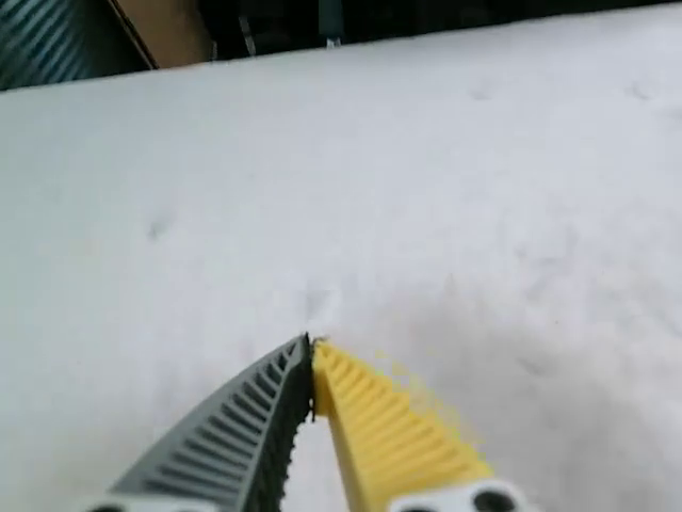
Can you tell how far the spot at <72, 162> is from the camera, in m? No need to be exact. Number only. 0.33
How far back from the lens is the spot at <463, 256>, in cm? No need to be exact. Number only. 26
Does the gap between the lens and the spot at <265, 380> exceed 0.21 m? No
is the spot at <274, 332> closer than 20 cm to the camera No
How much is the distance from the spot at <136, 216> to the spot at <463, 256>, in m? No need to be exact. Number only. 0.20
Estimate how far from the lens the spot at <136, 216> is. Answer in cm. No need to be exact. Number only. 30
